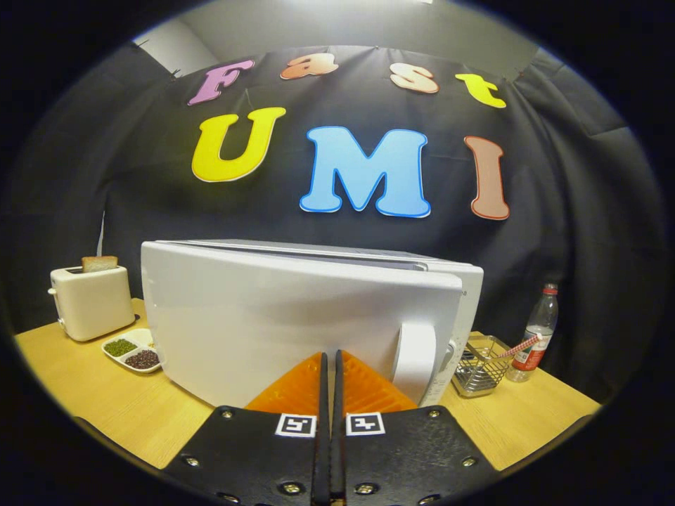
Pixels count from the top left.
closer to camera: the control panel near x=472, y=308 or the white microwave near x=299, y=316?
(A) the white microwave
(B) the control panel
A
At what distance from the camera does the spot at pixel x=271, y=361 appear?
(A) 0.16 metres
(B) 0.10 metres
A
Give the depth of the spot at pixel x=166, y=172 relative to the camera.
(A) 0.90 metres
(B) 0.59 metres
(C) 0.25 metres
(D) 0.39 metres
B
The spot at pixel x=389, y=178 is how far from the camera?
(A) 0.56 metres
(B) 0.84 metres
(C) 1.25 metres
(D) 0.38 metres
A
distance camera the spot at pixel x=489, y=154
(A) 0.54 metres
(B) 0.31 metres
A
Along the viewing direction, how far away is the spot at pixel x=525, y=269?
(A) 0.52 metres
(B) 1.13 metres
A
